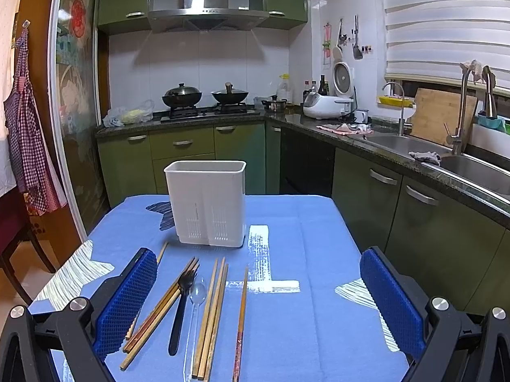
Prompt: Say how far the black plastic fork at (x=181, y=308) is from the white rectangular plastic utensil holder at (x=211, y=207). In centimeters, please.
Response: Roughly 18.8 cm.

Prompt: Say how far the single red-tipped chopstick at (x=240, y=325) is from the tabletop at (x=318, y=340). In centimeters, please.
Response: Roughly 10.7 cm.

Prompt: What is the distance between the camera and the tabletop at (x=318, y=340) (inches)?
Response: Roughly 10.7 in.

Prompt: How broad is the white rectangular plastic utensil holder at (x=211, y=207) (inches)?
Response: Roughly 5.5 in.

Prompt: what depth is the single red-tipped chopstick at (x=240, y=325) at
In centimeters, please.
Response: Roughly 30.1 cm.

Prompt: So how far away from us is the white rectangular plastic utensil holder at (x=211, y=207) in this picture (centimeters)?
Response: Roughly 44.5 cm.

